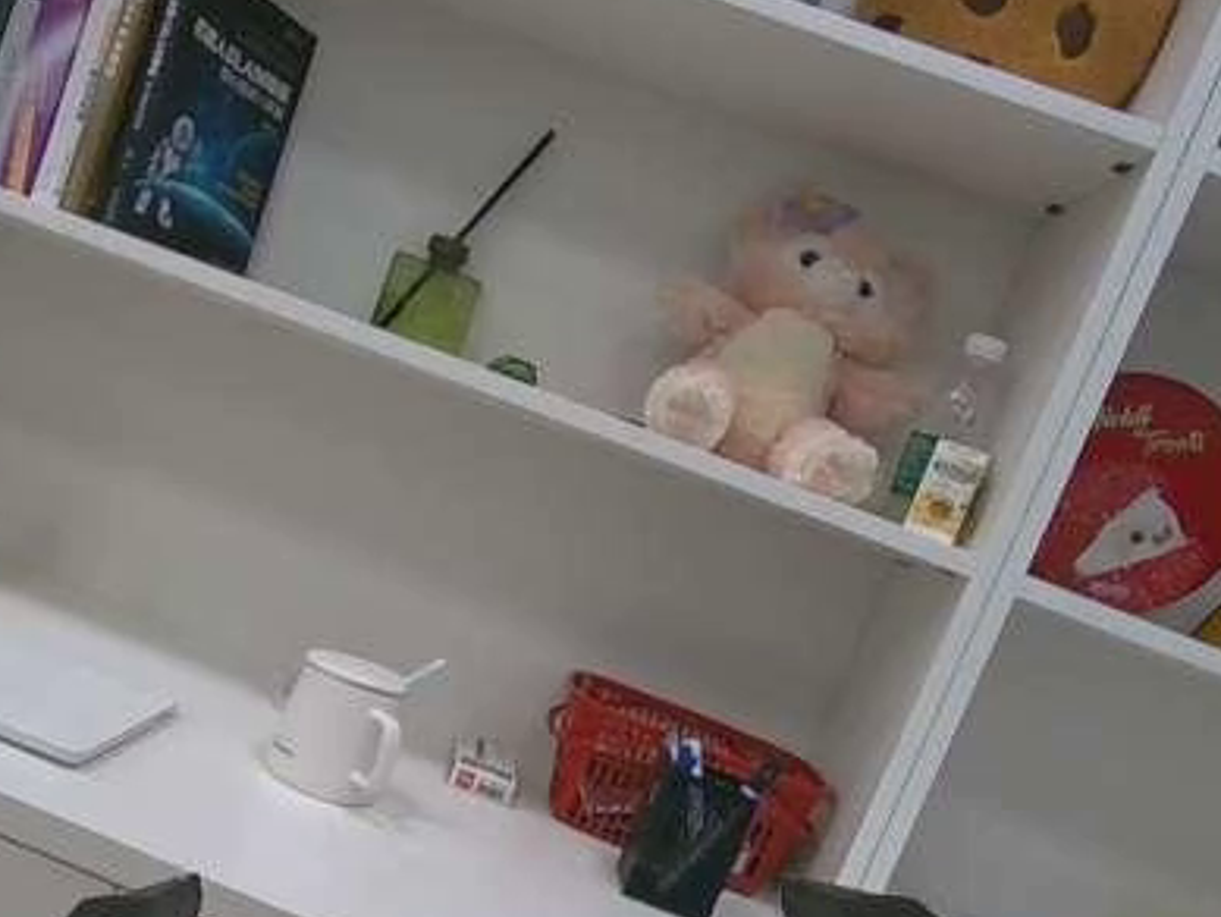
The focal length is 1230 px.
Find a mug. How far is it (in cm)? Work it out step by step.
Location: (334, 748)
Edge pixels: (312, 796), (370, 664)
Apparent span = √((370 − 312)² + (796 − 664)²) = 144 px
Real span ≈ 10.4 cm
Distance = focal length × real span ÷ apparent span = 1230 × 10.4 ÷ 144 = 88.8 cm
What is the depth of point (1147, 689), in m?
1.148
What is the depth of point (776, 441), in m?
1.026
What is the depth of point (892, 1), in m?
1.030
